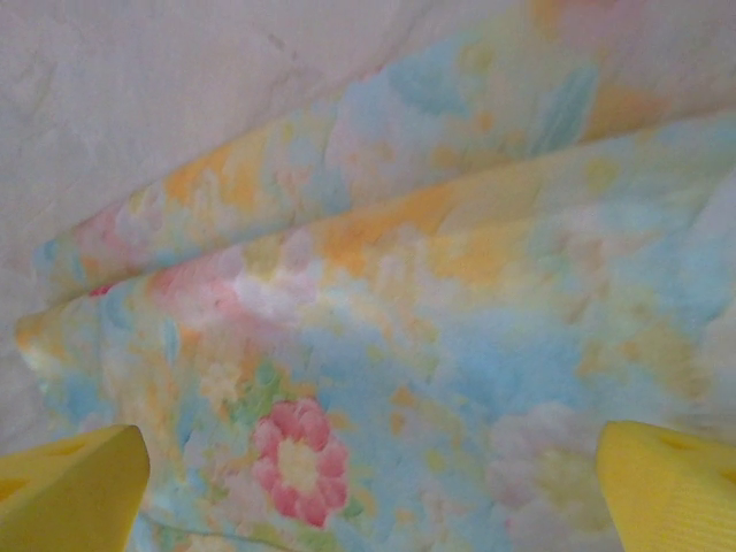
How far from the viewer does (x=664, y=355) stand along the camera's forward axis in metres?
0.11

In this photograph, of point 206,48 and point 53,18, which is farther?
point 53,18

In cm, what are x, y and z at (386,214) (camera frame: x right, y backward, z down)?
(0.7, -13.5, -1.9)

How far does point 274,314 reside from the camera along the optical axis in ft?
0.55

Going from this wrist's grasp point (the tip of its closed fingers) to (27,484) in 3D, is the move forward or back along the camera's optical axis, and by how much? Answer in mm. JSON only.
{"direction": "back", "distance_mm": 24}

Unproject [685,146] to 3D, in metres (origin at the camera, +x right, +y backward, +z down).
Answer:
(0.069, -0.096, -0.028)

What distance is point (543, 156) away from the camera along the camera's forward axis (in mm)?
114

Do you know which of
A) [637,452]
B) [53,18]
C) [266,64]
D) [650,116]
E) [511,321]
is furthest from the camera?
[53,18]

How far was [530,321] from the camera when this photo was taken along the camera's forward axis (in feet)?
0.39

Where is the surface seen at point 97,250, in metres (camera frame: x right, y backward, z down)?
(-0.158, -0.267, -0.016)

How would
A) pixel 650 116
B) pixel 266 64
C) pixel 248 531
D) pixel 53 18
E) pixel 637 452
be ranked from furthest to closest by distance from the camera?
pixel 53 18 → pixel 248 531 → pixel 266 64 → pixel 650 116 → pixel 637 452

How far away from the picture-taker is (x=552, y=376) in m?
0.12

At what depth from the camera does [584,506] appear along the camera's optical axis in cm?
12.1

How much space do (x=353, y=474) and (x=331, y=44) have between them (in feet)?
0.50

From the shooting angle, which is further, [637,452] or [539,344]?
[539,344]

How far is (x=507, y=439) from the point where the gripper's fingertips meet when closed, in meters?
0.06

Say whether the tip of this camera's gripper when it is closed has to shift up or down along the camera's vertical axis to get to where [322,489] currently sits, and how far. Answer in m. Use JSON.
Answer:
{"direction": "down", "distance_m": 0.046}

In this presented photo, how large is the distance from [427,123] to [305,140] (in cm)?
4.9

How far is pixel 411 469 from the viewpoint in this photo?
0.15 m

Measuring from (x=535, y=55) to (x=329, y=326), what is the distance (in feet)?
0.33

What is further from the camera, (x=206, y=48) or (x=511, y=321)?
(x=206, y=48)

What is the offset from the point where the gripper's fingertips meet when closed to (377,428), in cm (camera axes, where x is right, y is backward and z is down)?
(0.4, -6.6, 1.8)

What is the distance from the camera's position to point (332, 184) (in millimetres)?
158

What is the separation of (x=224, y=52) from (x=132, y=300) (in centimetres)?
12.1

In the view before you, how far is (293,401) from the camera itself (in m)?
0.17

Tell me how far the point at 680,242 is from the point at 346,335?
9.7 cm

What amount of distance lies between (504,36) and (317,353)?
11.5cm
